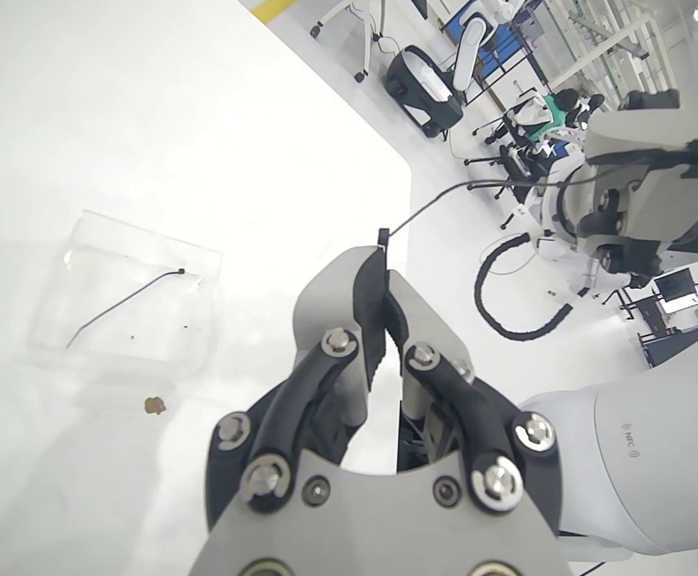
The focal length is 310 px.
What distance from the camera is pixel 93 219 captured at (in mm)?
253

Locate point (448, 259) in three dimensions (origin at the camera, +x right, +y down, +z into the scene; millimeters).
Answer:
(733, -208, 2247)

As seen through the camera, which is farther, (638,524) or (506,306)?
(506,306)

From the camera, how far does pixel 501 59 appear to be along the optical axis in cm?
366.5

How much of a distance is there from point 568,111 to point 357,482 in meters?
4.659

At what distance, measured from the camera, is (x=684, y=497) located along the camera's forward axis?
27.8 cm

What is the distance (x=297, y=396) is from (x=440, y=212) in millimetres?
2562

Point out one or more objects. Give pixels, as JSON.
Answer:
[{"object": "zip tie", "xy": [423, 209]}, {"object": "spare tie", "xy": [128, 299]}, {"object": "clear bag", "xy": [146, 241]}]

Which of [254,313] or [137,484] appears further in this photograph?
[254,313]

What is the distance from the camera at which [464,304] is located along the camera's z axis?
2.161m

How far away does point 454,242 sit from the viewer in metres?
2.389

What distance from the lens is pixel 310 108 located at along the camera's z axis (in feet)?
1.665

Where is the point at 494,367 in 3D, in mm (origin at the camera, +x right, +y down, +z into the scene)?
(1006, 555, 2094)

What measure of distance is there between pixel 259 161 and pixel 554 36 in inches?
257.90

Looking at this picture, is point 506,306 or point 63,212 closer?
point 63,212

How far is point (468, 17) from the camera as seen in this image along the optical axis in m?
2.135

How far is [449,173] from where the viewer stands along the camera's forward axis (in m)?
2.753
